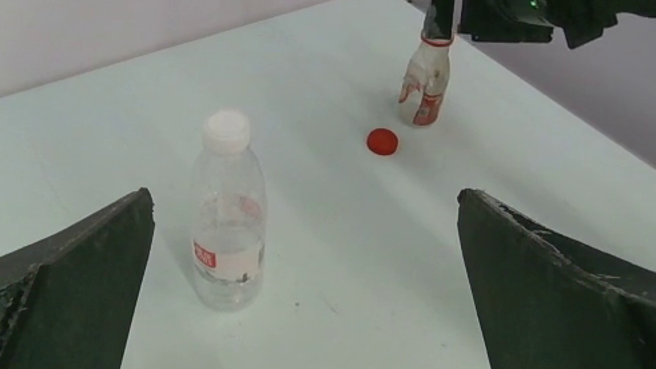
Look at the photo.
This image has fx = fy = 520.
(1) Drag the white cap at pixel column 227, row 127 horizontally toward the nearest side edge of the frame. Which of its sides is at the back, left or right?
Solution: Right.
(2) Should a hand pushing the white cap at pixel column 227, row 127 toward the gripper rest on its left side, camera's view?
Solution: Yes.
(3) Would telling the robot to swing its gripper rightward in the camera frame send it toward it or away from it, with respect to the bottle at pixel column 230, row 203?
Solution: Away from it.
